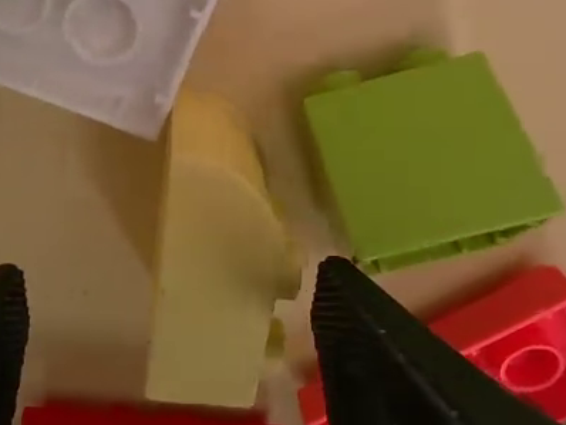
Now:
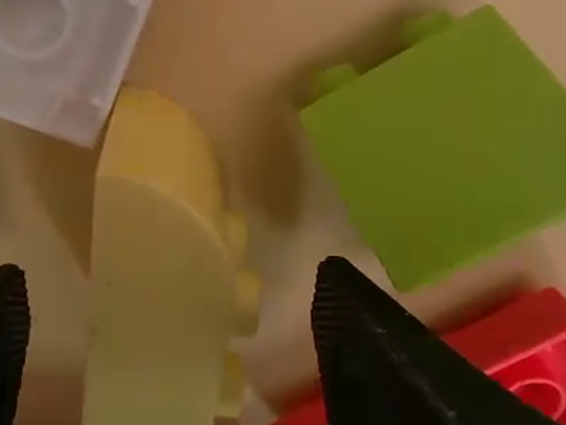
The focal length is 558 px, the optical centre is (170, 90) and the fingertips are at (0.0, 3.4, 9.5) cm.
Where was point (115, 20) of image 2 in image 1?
[178, 30]
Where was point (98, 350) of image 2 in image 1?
[165, 310]
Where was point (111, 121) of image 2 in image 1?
[172, 117]
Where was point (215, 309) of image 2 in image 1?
[262, 276]
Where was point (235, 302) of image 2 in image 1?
[279, 270]
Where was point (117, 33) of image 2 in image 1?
[179, 41]
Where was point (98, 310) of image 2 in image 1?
[166, 274]
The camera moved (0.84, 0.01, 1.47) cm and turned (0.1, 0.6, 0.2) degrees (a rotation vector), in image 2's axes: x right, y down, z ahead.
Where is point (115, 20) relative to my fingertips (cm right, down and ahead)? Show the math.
Match in image 1: (178, 30)
Lens distortion: small
Corrected for the turn = (178, 30) rotated by (-0.1, -0.6, -0.2) degrees = (172, 31)
Parallax in x = 172 - 115 = 57 px
Pixels from centre = 172 - 170 = 2 px
Depth = (focal length * move right - pixels from centre * move ahead) / parallax = (558 * 0.84 - 2 * 1.47) / 57 = (468.72 - 2.94) / 57 = 465.78 / 57 = 8.2 cm
Right of the camera = (x - centre x) * depth / focal length = (115 - 170) * 8.2 / 558 = -0.8 cm
Down from the camera = (y - centre y) * depth / focal length = (20 - 90) * 8.2 / 558 = -1.0 cm
From the fingertips = (right, down, depth) - fingertips = (-0.8, -1.0, 8.2) - (0.0, 3.4, 9.5) = (-0.8, -4.4, -1.3) cm
Is that point where the fingertips would close? no
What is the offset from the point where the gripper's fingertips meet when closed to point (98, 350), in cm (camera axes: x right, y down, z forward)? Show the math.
Match in image 1: (165, 310)
Lens distortion: small
Corrected for the turn = (165, 310) rotated by (-0.1, -0.6, -0.2) degrees = (160, 311)
Parallax in x = 160 - 98 = 62 px
Pixels from centre = 160 - 170 = -10 px
Depth = (focal length * move right - pixels from centre * move ahead) / parallax = (558 * 0.84 - (-10) * 1.47) / 62 = (468.72 - (-14.7)) / 62 = 483.42 / 62 = 7.8 cm
Right of the camera = (x - centre x) * depth / focal length = (98 - 170) * 7.8 / 558 = -1.0 cm
Down from the camera = (y - centre y) * depth / focal length = (350 - 90) * 7.8 / 558 = 3.6 cm
From the fingertips = (right, down, depth) - fingertips = (-1.0, 3.6, 7.8) - (0.0, 3.4, 9.5) = (-1.0, 0.2, -1.7) cm
Is that point where the fingertips would close? yes
